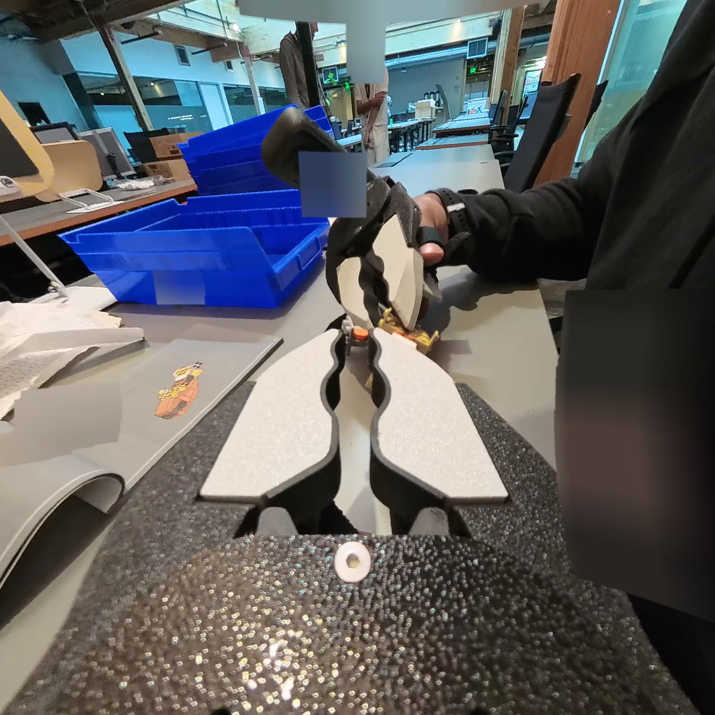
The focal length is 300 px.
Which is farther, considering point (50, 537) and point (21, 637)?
point (50, 537)

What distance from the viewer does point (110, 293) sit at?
1.558 feet

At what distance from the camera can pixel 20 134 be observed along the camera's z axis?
424 millimetres

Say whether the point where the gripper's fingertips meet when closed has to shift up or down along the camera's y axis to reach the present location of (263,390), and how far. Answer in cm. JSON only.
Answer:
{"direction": "down", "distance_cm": 2.1}

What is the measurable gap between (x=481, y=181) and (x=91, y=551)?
1262 millimetres

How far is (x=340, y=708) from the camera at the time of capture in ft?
0.118

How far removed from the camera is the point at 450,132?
4.012 meters

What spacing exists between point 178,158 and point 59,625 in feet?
9.520

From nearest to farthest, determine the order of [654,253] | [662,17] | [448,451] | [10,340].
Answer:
[448,451] < [654,253] < [10,340] < [662,17]

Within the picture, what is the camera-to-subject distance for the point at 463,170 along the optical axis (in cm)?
127.1

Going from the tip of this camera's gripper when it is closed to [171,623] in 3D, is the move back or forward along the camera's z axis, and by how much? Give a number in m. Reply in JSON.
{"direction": "back", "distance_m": 0.101}

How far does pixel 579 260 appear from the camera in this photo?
1.146 ft

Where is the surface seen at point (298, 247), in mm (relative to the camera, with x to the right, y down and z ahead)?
(-82, -152, 414)

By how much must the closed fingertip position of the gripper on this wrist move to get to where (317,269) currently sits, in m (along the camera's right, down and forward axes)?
(-0.062, -0.128, 0.333)

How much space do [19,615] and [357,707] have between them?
0.226m

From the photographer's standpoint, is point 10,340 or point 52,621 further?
point 10,340

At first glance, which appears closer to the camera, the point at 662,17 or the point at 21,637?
the point at 21,637

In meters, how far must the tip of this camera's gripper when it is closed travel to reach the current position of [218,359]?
0.217

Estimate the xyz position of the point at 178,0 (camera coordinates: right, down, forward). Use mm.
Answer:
(-2473, -4928, 4146)

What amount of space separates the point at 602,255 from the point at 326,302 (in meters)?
0.286

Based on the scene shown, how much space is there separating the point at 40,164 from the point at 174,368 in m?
0.430

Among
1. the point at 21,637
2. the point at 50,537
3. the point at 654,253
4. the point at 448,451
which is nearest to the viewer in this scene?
the point at 448,451

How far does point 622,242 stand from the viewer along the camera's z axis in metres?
0.243

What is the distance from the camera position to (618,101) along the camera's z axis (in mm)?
3285

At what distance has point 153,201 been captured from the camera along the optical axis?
1.710 m

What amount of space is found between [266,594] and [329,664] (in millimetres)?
13

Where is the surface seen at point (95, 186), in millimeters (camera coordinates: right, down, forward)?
(-1415, -924, 1623)
